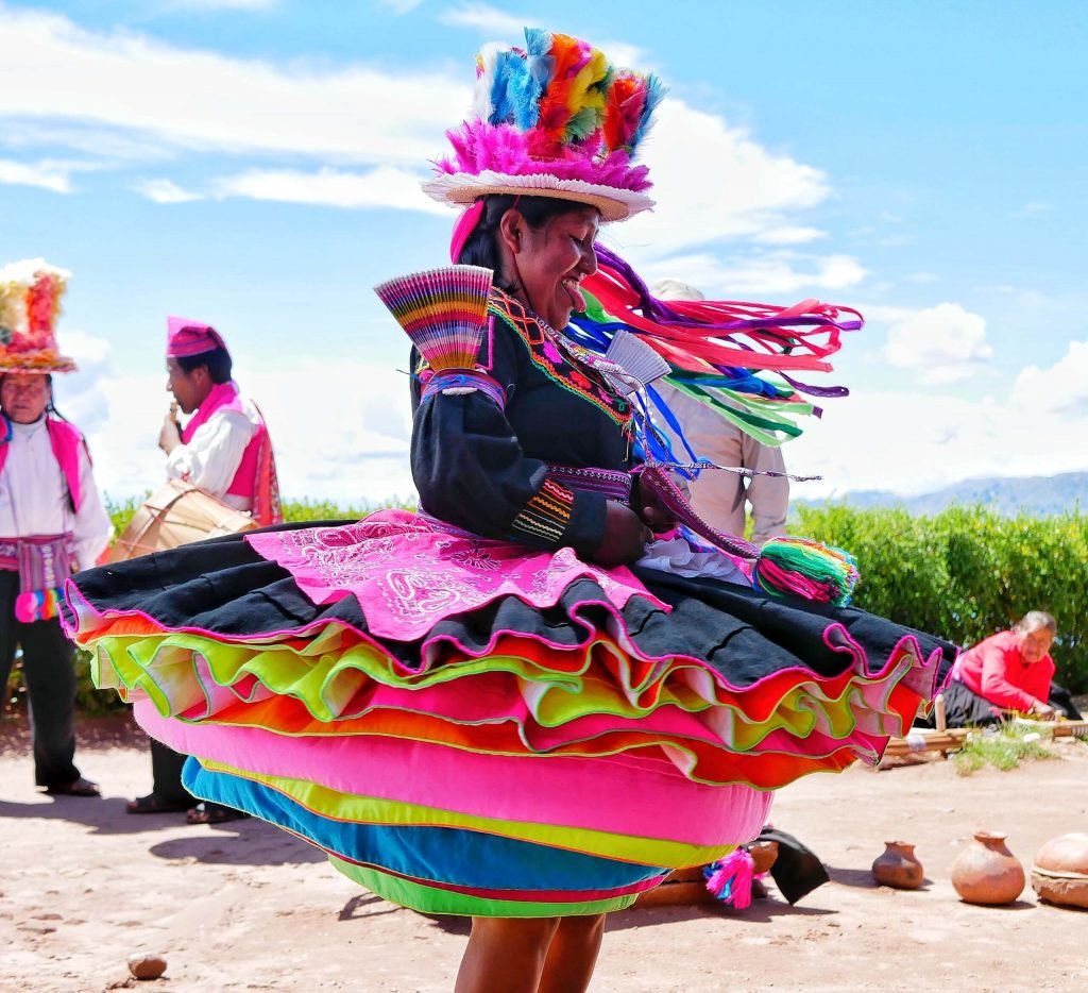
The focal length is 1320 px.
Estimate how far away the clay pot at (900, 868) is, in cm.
539.5
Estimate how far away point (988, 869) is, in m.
5.137
